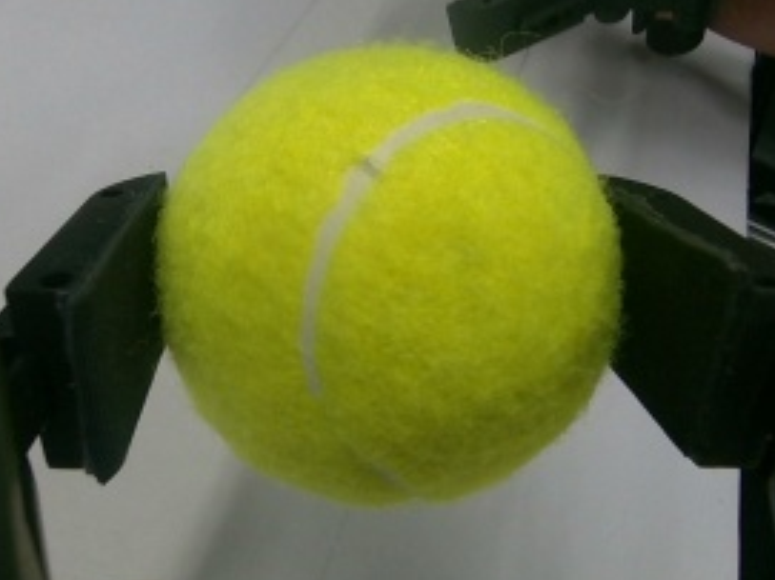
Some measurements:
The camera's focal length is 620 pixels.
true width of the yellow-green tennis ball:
3 inches
